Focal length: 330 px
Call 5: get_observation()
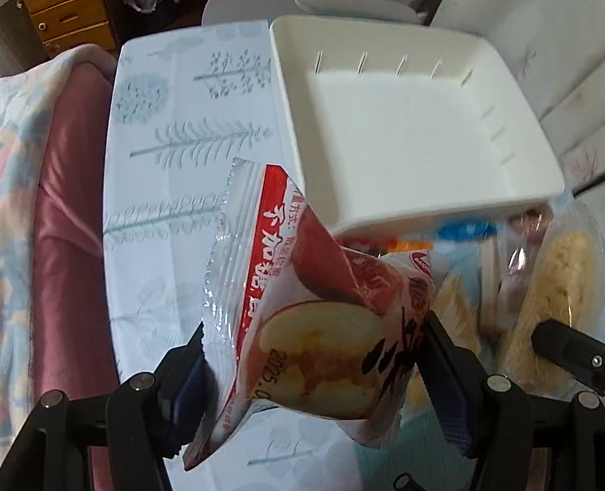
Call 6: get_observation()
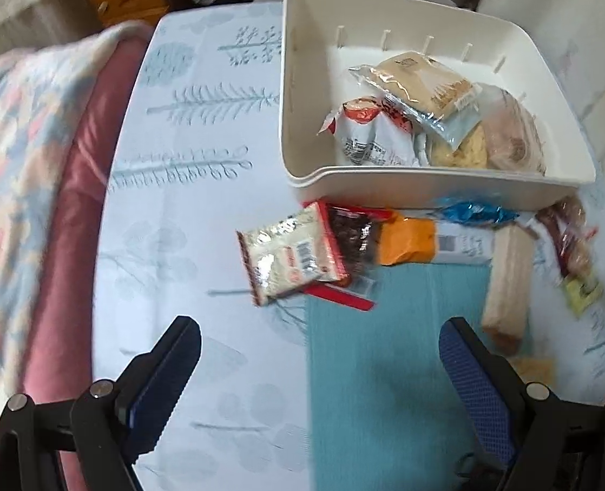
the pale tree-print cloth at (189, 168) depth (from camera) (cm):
31.7
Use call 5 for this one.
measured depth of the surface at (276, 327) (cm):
7.6
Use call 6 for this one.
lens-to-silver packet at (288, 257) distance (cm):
26.5
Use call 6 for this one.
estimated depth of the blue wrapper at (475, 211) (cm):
26.5
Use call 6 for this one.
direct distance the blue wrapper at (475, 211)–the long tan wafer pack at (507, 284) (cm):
7.6
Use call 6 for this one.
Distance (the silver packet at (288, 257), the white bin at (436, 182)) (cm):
13.1
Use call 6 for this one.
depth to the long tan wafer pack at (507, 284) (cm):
26.5
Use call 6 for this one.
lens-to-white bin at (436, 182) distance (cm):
24.2
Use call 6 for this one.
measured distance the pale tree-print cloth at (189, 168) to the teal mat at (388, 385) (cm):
27.7
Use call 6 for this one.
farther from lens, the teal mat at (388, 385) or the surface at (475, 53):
surface at (475, 53)
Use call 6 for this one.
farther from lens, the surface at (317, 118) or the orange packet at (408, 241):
surface at (317, 118)
